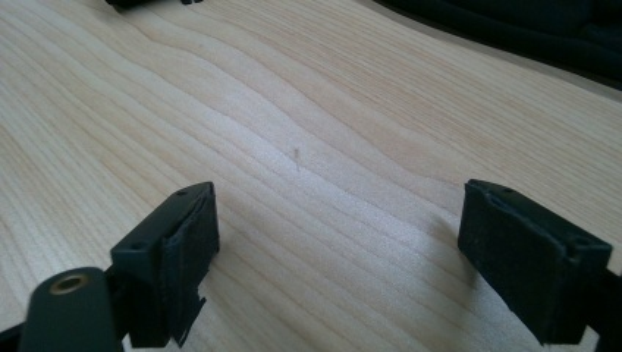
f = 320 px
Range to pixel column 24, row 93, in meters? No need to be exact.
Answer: Around 0.13 meters.
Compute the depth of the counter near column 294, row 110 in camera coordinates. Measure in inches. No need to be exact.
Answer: Around 5 inches.
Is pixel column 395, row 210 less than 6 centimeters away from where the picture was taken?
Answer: No.
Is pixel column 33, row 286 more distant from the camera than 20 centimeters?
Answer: No.
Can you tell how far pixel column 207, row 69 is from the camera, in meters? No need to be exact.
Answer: Around 0.14 meters.
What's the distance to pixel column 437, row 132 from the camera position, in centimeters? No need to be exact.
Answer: Around 13 centimeters.
